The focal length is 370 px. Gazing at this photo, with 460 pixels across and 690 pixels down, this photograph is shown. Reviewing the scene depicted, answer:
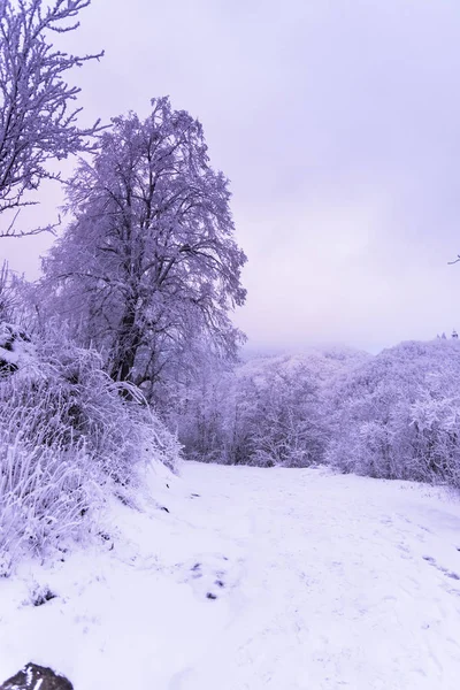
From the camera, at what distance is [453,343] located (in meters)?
42.6

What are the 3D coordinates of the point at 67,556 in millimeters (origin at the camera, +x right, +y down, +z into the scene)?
(-1196, 1551, 2689)

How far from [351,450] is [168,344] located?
10.9m

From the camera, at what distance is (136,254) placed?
906cm

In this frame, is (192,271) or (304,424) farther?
(304,424)

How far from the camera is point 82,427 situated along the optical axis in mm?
4453

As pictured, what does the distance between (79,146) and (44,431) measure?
2.89 meters

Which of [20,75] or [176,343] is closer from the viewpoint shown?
[20,75]

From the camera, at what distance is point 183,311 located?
30.8ft

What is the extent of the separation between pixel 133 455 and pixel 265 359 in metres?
42.8

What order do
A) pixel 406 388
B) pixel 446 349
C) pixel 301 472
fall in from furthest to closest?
pixel 446 349 → pixel 406 388 → pixel 301 472

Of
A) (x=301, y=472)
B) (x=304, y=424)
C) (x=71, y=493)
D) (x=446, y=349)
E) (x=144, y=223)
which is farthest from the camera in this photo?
(x=446, y=349)

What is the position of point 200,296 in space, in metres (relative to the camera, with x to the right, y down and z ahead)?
(-0.81, -1.34, 10.06)

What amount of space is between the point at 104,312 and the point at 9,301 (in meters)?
3.86

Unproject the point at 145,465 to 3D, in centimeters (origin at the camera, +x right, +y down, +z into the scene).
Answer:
(-115, 163, 496)

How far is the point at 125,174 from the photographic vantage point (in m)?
9.38

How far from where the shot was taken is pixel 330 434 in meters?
23.5

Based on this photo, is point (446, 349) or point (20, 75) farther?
point (446, 349)

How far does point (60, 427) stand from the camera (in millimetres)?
3881

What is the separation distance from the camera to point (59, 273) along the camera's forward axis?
874 cm

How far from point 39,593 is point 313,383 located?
22.9 metres

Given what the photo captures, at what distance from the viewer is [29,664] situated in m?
1.75

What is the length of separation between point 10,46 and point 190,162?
22.1ft
